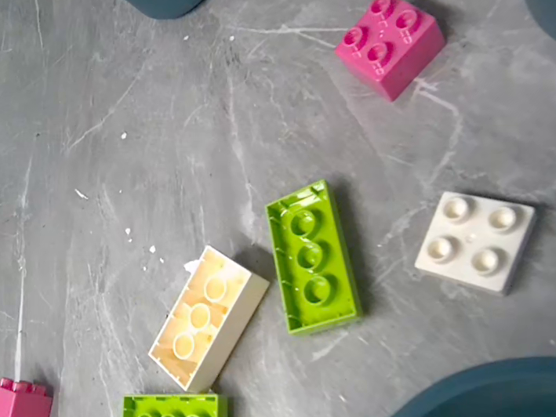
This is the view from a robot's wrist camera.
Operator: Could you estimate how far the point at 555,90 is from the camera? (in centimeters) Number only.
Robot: 25.1
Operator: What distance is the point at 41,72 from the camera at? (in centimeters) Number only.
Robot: 44.9
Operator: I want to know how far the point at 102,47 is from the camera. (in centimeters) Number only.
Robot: 41.2
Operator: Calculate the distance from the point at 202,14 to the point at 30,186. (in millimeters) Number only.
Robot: 185
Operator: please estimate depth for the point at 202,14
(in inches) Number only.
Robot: 14.3
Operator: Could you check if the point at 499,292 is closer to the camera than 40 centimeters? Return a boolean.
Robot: true
